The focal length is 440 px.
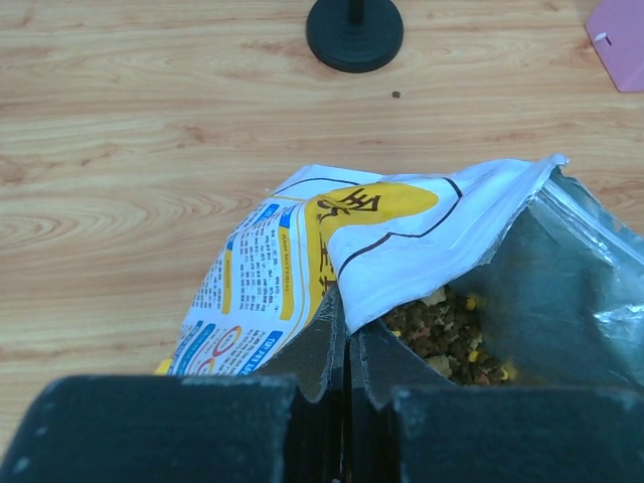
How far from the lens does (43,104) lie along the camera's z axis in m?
0.479

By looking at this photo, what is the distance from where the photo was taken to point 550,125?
17.97 inches

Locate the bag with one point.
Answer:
(390, 226)

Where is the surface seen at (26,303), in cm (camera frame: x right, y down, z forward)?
(-27.1, 5.7, 41.6)

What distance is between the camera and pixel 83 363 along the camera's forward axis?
0.399 metres

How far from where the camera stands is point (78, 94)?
482mm

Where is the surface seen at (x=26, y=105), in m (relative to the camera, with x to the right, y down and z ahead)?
(-0.311, -0.144, 0.479)

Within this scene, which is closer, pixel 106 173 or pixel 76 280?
pixel 76 280

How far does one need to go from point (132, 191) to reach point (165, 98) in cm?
11.0

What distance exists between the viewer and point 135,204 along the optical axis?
1.452 feet

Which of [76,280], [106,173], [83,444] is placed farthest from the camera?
[106,173]

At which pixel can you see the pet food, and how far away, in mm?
(446, 337), 288 mm

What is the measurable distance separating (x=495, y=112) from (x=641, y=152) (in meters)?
0.163

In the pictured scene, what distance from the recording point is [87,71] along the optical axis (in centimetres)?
49.0

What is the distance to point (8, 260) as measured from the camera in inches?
16.89

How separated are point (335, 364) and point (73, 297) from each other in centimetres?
40.3

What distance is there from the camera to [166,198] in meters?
0.443

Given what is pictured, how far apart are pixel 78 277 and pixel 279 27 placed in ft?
1.115
